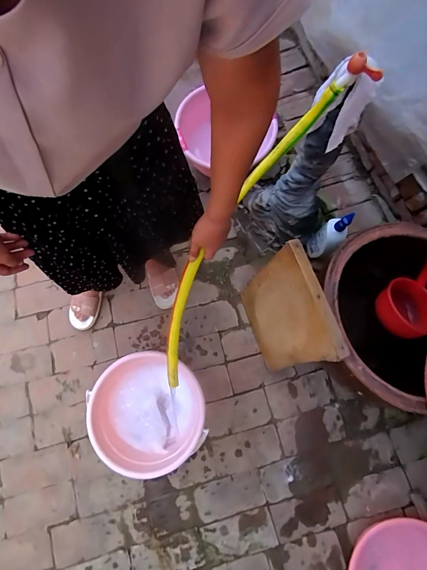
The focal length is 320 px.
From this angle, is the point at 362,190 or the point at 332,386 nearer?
the point at 332,386

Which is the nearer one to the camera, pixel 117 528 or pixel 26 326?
pixel 117 528

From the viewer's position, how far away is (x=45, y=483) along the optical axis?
1.17 meters

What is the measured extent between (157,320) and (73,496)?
26.63 inches

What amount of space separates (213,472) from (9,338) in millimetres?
924

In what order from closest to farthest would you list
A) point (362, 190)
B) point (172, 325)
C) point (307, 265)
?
point (172, 325) → point (307, 265) → point (362, 190)

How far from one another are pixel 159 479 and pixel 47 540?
43.1 cm

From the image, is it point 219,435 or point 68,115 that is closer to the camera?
point 68,115

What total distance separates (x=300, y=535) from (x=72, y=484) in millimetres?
806

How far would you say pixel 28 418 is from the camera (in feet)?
3.98

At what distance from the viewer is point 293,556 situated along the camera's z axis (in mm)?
1122

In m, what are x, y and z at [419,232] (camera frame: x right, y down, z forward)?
(0.583, -0.150, 0.932)

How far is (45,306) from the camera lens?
1.30 meters

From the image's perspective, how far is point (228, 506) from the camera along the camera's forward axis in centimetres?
115.5

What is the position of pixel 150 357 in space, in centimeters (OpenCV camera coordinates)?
(-18.8, 21.6, 97.3)

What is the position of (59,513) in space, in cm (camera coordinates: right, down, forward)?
(-53.7, 79.6, 114.3)

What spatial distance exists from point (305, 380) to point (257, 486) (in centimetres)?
40.6

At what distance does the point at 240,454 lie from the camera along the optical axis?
3.878 feet

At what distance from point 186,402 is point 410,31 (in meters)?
1.44

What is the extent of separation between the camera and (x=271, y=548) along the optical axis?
1.13 meters

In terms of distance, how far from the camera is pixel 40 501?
3.784ft

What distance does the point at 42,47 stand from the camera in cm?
18.6

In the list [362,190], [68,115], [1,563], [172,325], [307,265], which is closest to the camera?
[68,115]
